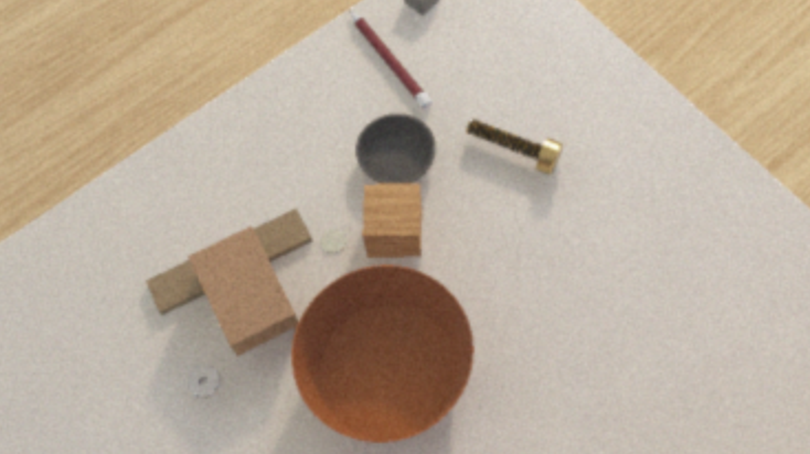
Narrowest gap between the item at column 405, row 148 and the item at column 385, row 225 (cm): 1.2 cm
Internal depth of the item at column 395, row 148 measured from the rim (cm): 1.7 cm
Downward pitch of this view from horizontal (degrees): 66 deg
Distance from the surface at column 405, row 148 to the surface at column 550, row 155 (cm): 13.0 cm
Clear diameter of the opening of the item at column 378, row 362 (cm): 13.3 cm
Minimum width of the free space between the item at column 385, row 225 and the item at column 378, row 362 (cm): 3.2 cm
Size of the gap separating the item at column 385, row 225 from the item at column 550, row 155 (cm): 7.5 cm
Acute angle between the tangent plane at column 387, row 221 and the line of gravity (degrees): 90 deg
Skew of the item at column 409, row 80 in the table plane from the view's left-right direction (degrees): 56 deg
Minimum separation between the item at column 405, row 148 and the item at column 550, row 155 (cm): 2.8 cm
